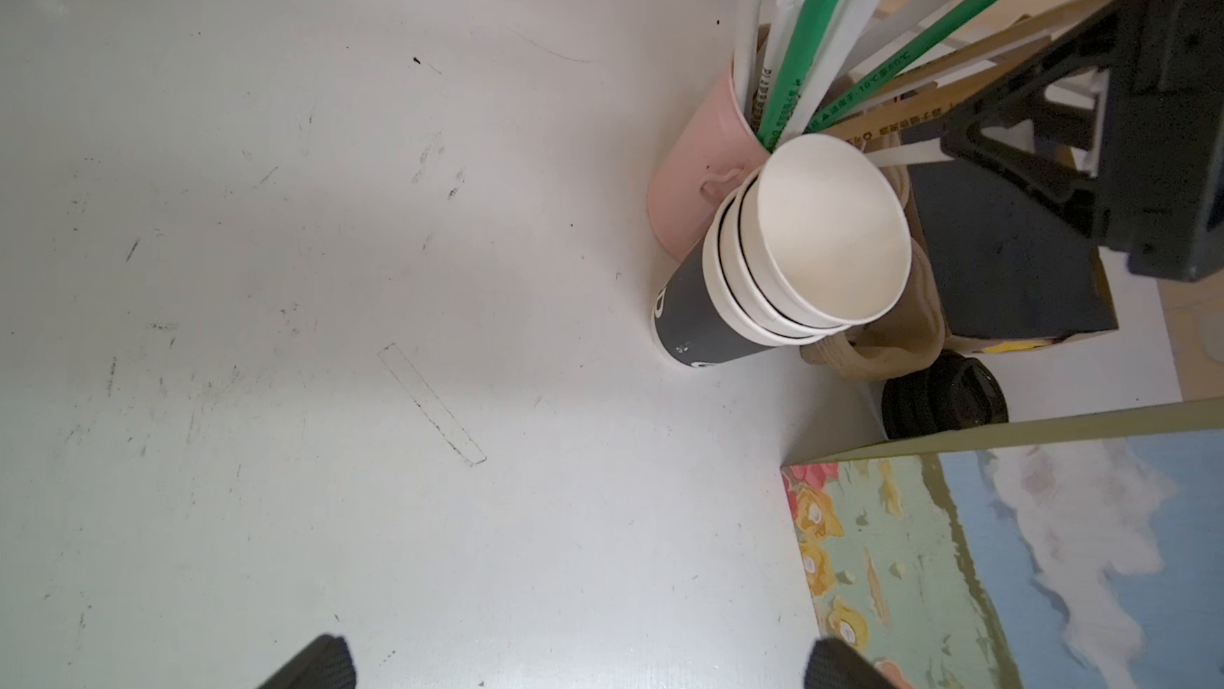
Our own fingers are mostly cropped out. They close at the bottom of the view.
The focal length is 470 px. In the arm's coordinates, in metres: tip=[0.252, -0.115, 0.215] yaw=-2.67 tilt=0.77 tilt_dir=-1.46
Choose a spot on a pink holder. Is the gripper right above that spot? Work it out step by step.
Pink holder: pixel (716, 152)
Spot straight below the gripper: (475, 570)
Gap right in the image ≈ 0.118 m
Gap up in the image ≈ 0.223 m
Image right, in the arm's axes = (cos(yaw), sin(yaw)) = (cos(-2.67), sin(-2.67)) = (-0.891, -0.454)
Image up, in the arm's axes = (-sin(yaw), cos(yaw)) = (0.454, -0.891)
Move = gap right · image right + gap up · image up = 0.118 · (-0.891, -0.454) + 0.223 · (0.454, -0.891) = (-0.004, -0.252) m
New position = tip + move = (0.252, -0.115) + (-0.004, -0.252) = (0.248, -0.367) m
Length of the move = √((-0.004)² + (-0.252)²) = 0.252 m
Lined up (within 0.02 m)? 0.252 ≥ 0.02, so no
